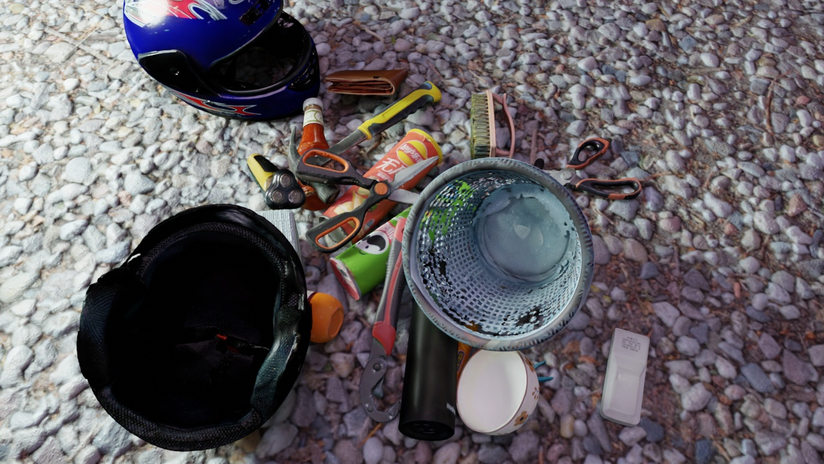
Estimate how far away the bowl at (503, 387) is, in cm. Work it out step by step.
Opposite edges: (496, 351), (496, 435)
Actual size across the line of sight ≈ 10.6 cm
Size in pixels = 435 − 351 = 84 px
Focal length ≈ 590 px
Distance = focal length × actual size ÷ size in pixels = 590 × 10.6 ÷ 84 = 74.5 cm
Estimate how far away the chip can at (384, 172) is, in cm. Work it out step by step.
Opposite edges: (319, 250), (434, 140)
Actual size across the line of sight ≈ 24.4 cm
Size in pixels = √((434 − 319)² + (250 − 140)²) = 159 px
Distance = focal length × actual size ÷ size in pixels = 590 × 24.4 ÷ 159 = 90.5 cm
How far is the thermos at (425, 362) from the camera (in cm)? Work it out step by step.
Opposite edges: (418, 305), (406, 436)
Actual size across the line of sight ≈ 17.1 cm
Size in pixels = √((418 − 406)² + (436 − 305)²) = 132 px
Distance = focal length × actual size ÷ size in pixels = 590 × 17.1 ÷ 132 = 76.4 cm
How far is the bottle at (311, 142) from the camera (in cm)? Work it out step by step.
Opposite edges: (307, 98), (321, 209)
Actual size across the line of sight ≈ 18.0 cm
Size in pixels = √((321 − 307)² + (209 − 98)²) = 112 px
Distance = focal length × actual size ÷ size in pixels = 590 × 18.0 ÷ 112 = 94.8 cm
